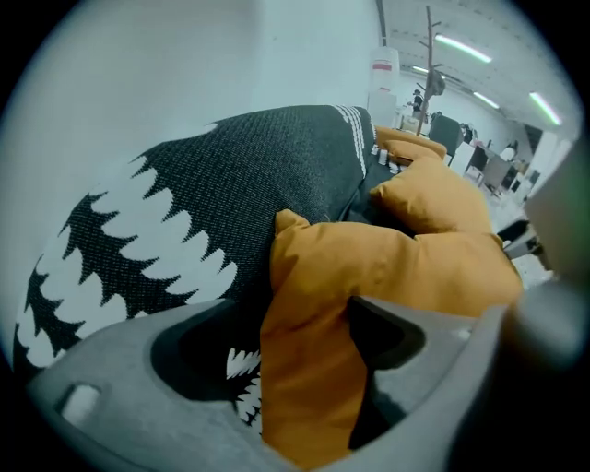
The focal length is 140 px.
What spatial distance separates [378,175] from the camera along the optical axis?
0.54 metres

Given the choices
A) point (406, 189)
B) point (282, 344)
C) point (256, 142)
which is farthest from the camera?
point (406, 189)

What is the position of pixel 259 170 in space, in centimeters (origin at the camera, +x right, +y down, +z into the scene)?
(-3.4, -6.4, 13.0)

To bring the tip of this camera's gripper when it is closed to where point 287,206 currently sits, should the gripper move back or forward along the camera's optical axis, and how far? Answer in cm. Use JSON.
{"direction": "forward", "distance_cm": 5.6}

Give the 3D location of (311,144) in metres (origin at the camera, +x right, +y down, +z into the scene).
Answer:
(0.028, -0.142, 0.199)

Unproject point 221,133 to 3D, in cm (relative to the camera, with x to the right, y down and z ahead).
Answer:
(-6.4, -8.9, 9.9)

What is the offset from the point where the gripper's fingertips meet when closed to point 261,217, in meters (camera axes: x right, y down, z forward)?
(-0.040, -0.070, 0.025)

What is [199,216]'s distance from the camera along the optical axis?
92 mm

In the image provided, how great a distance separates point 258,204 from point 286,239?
4.4 cm

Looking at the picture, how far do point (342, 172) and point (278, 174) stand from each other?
0.772ft

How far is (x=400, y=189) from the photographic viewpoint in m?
0.31

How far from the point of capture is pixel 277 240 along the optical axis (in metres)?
0.13

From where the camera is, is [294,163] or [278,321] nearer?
[278,321]

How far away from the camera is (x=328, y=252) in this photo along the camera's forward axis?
115 millimetres

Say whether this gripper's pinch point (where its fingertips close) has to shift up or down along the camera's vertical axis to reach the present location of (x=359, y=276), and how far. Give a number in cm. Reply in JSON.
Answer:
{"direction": "up", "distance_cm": 1.9}

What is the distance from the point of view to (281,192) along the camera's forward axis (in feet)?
0.51

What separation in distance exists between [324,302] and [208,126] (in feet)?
0.60

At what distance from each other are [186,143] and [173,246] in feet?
0.26

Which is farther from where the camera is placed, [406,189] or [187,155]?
[406,189]

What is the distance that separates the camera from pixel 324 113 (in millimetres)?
246

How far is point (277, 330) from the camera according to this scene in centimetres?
10.7

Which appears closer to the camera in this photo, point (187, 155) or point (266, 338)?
point (187, 155)

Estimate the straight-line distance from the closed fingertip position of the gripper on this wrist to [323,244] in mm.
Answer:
48

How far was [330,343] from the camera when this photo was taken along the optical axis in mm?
92

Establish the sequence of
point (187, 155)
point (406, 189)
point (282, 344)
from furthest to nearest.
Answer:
point (406, 189)
point (282, 344)
point (187, 155)

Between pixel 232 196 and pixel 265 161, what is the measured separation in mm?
54

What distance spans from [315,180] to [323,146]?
0.08m
